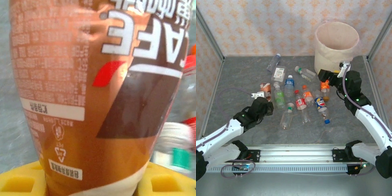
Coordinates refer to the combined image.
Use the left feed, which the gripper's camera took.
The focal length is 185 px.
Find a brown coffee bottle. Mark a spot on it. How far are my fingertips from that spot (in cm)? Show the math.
Where the fingertips would meet: pixel (89, 166), depth ≈ 9.4 cm
Brown coffee bottle: pixel (93, 88), depth ≈ 4.8 cm
Ahead = object depth - fingertip depth = 4.8 - 9.4 = -4.6 cm
Right of the fingertips ≈ 0.1 cm
Down from the fingertips ≈ -3.7 cm
Total distance = √(ahead² + right² + down²) = √((-4.6)² + 0.1² + (-3.7)²) = 5.9 cm
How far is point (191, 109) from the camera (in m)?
0.27
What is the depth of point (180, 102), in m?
0.27
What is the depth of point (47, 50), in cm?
5.0
